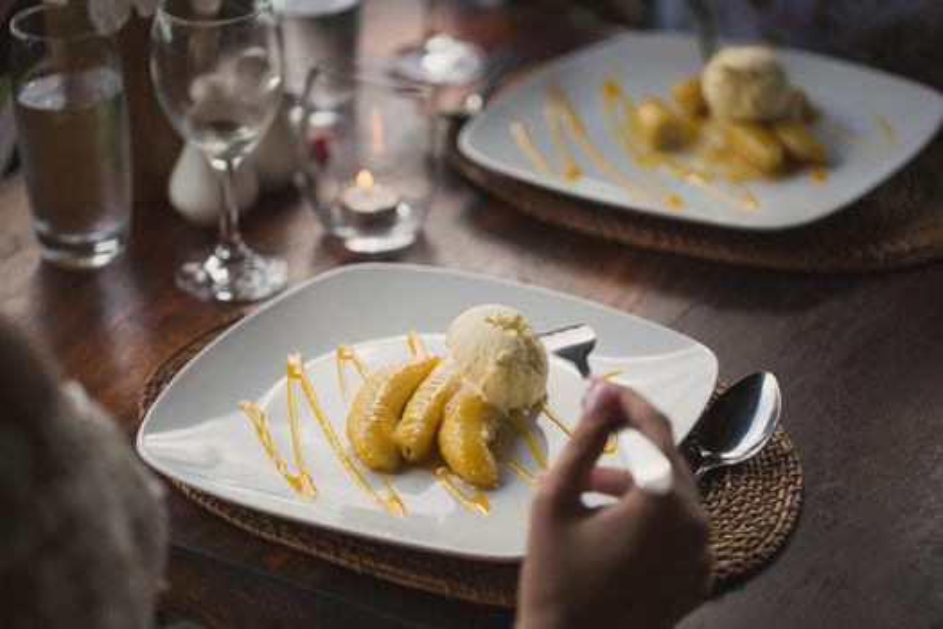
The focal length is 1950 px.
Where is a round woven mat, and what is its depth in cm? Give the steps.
Location: (726, 504)
Opposite edges: (176, 487), (791, 525)
Span in pixels = √((791 − 176)² + (525 − 487)²) = 616 px
True span ≈ 29.3 cm
Distance from the camera = focal length × true span ÷ span in pixels = 1950 × 29.3 ÷ 616 = 92.8 cm
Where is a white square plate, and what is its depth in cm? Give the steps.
Location: (379, 335)
Opposite edges: (142, 426), (713, 367)
Span in pixels = √((713 − 142)² + (426 − 367)²) = 574 px
True span ≈ 29.7 cm
Distance from the camera = focal length × true span ÷ span in pixels = 1950 × 29.7 ÷ 574 = 100.9 cm
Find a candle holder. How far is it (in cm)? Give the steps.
Location: (369, 157)
Opposite edges: (354, 70), (383, 252)
Span in pixels = √((383 − 354)² + (252 − 70)²) = 184 px
True span ≈ 11.8 cm
Distance from the camera = focal length × true span ÷ span in pixels = 1950 × 11.8 ÷ 184 = 125.1 cm
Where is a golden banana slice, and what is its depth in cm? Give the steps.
Location: (383, 412)
Opposite edges: (361, 462), (408, 360)
Span in pixels = √((408 − 361)² + (462 − 360)²) = 112 px
True span ≈ 5.6 cm
Distance from the camera = focal length × true span ÷ span in pixels = 1950 × 5.6 ÷ 112 = 97.5 cm
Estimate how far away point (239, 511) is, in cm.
94.2
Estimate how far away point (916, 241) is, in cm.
118.7
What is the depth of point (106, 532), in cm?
73.2
